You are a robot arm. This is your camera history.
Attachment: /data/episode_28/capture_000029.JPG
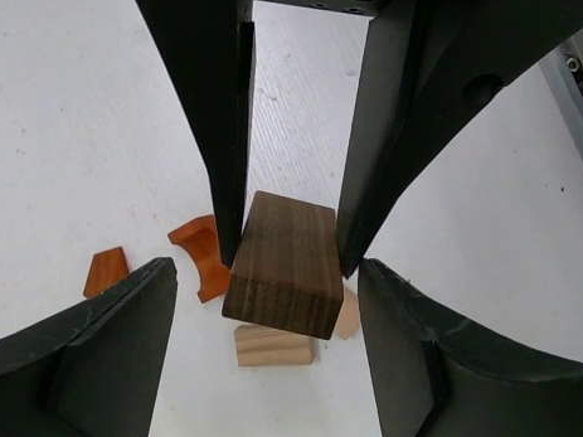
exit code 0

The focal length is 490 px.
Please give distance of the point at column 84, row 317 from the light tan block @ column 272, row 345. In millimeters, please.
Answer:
about 290 mm
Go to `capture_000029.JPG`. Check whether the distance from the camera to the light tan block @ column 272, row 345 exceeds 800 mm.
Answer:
no
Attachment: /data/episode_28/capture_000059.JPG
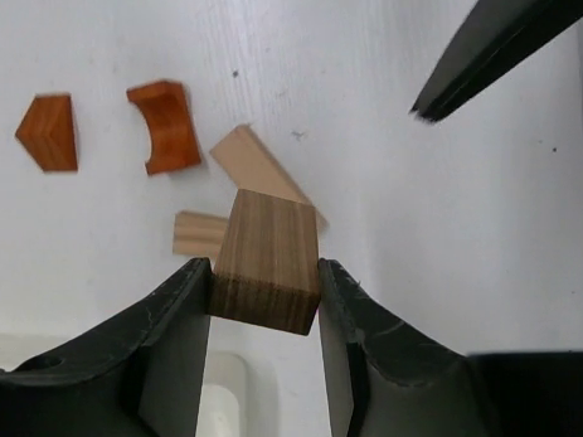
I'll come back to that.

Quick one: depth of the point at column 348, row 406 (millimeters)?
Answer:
about 85 mm
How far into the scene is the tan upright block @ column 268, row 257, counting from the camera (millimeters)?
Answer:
about 144 mm
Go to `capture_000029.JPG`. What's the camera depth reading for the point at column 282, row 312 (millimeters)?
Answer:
about 132 mm
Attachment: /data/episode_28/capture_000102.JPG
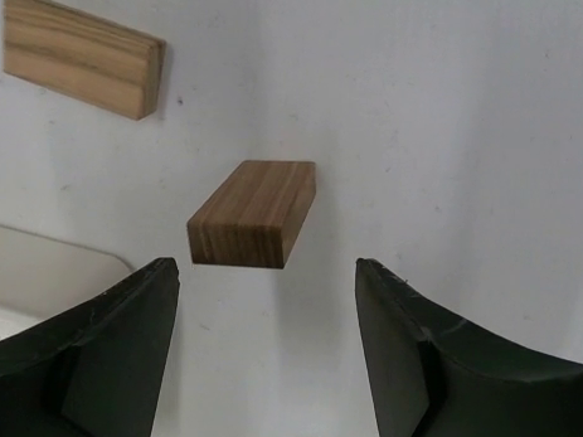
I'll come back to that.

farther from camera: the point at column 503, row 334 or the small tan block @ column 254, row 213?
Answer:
the point at column 503, row 334
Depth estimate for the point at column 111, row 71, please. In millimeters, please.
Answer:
about 179 mm
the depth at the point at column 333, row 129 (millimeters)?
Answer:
about 186 mm
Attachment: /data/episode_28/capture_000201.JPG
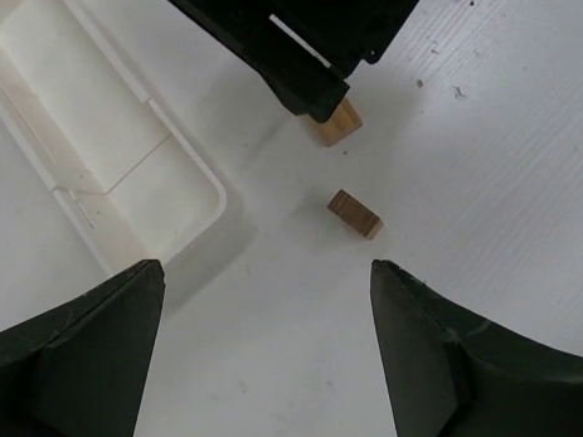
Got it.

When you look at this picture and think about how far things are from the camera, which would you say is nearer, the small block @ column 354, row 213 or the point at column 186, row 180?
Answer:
the small block @ column 354, row 213
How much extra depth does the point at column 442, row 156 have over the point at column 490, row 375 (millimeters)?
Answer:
about 277 mm
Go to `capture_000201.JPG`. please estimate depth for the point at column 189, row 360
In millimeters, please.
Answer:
about 369 mm
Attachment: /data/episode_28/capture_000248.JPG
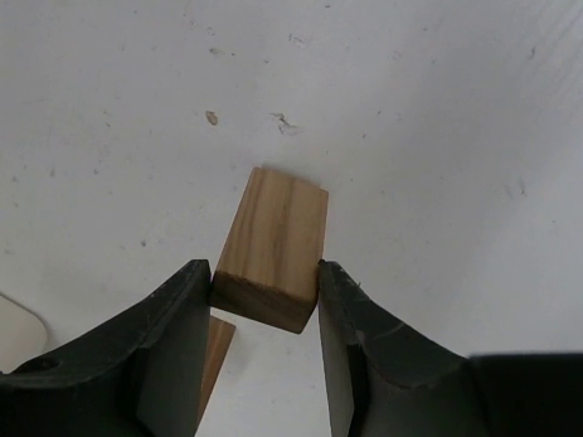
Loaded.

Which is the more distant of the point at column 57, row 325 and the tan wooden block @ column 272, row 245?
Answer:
the point at column 57, row 325
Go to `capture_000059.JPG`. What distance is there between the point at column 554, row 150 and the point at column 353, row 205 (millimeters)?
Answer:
about 134 mm
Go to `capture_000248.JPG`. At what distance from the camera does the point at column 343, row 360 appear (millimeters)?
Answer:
about 85 mm
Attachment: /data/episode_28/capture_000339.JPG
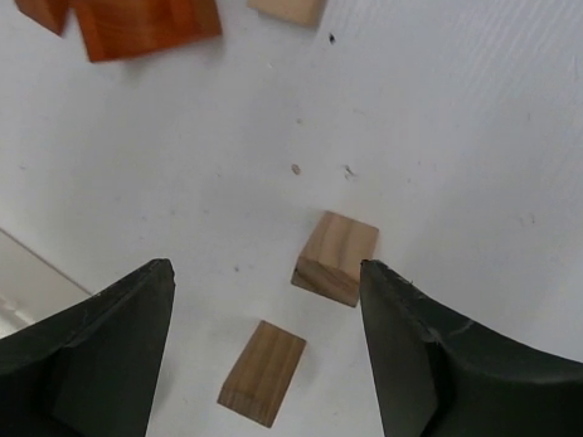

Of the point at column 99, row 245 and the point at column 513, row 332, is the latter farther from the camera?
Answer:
no
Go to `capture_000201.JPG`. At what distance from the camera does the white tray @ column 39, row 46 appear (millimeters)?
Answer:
about 414 mm
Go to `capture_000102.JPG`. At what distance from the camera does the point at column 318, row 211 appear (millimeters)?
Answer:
about 202 mm
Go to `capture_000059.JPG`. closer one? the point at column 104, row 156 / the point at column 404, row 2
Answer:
the point at column 404, row 2
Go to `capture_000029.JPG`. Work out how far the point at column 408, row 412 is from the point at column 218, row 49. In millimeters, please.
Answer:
about 78 mm
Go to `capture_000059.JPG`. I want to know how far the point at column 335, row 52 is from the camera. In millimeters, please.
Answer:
about 327 mm
